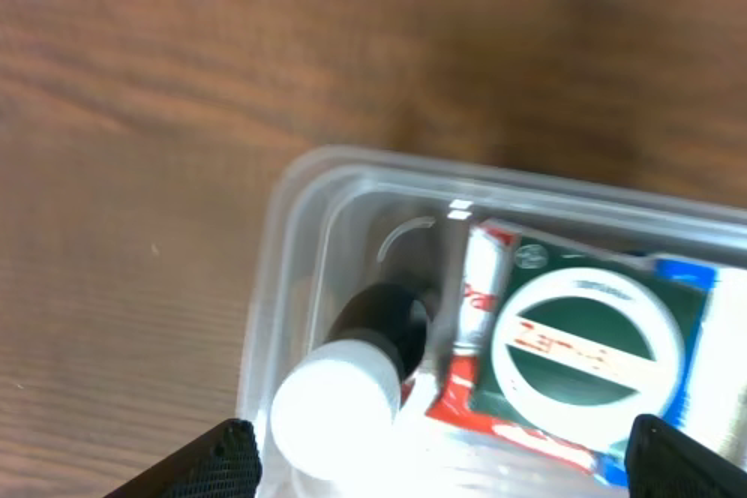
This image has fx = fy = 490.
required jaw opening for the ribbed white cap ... 3.5 cm
